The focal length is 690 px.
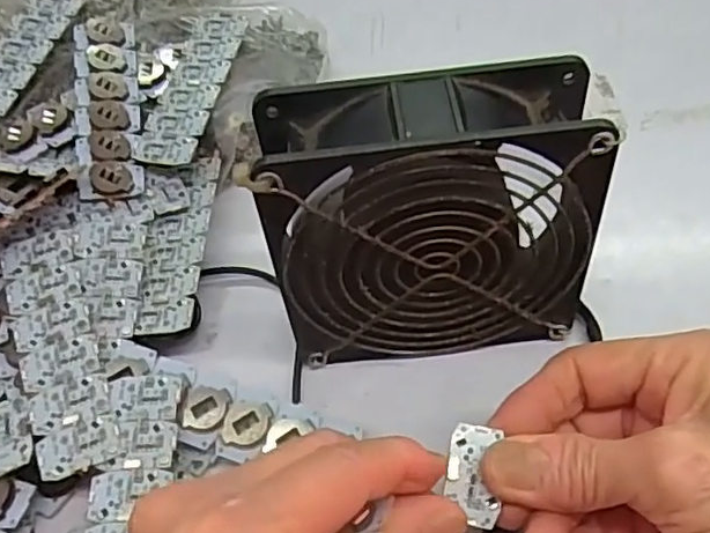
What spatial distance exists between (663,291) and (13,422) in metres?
0.280

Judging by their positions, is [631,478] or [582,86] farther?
[582,86]

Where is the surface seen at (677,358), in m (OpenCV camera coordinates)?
(0.098, 0.028, 0.205)

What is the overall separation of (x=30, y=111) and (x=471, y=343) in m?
0.243

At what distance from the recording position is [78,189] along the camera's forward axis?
12.99 inches

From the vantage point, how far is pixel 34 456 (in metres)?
0.260

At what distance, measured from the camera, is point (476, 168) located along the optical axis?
0.218 meters

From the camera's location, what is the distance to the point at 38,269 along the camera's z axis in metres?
0.298

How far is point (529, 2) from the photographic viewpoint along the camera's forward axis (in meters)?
0.481

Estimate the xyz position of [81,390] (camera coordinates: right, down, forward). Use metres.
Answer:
(-0.105, 0.048, 0.271)

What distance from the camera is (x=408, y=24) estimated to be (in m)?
0.473

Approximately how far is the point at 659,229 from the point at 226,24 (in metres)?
0.253

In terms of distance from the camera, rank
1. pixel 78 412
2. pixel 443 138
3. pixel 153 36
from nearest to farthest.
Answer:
pixel 443 138, pixel 78 412, pixel 153 36

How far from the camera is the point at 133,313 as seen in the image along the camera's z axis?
0.298 meters

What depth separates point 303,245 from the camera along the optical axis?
24.1 cm

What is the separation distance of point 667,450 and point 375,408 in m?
0.131

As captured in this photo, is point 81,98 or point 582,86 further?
point 81,98

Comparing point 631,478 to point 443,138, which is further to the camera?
point 443,138

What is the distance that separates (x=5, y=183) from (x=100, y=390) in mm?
127

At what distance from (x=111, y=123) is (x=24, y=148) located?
0.138ft

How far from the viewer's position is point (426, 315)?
0.277 meters

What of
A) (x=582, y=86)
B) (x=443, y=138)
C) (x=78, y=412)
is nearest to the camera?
(x=443, y=138)

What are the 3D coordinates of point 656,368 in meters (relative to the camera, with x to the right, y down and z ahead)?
(0.092, 0.031, 0.208)
